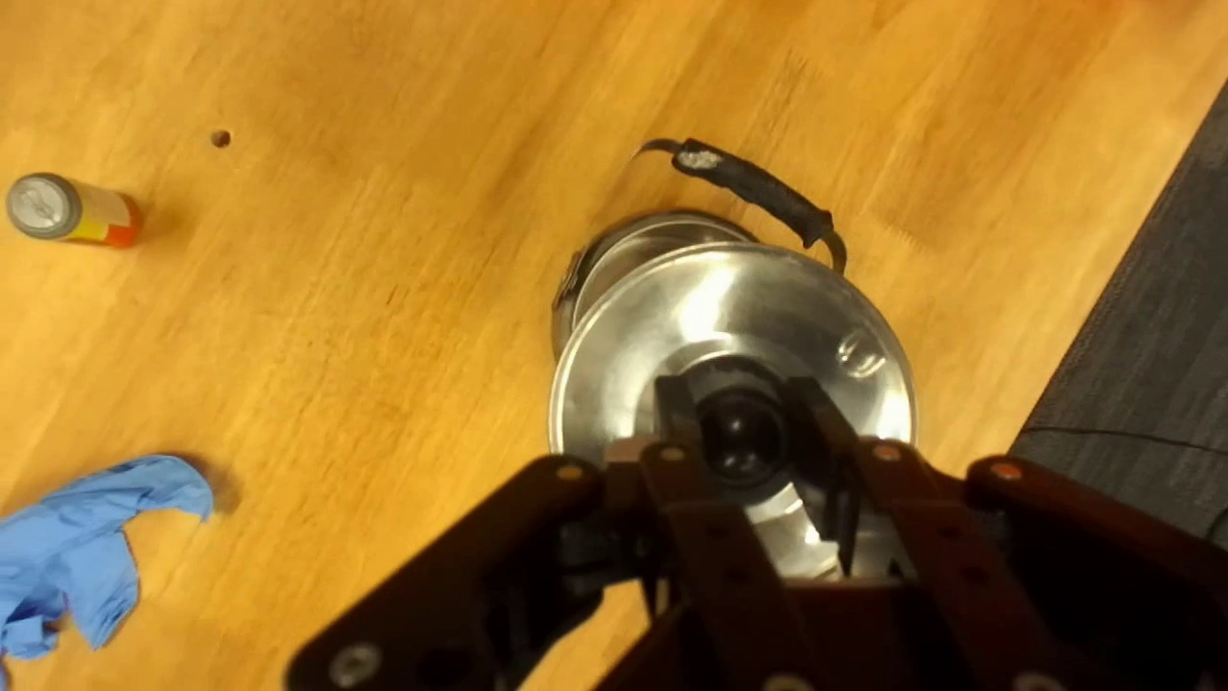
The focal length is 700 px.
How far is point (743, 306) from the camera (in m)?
0.181
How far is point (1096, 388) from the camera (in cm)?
121.4
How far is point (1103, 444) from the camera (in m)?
1.226
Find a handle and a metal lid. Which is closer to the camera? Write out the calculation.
Handle: at (803, 224), depth: about 31.2 cm
Metal lid: at (726, 298), depth: about 18.1 cm
Depths: 18.1 < 31.2
Closer: metal lid
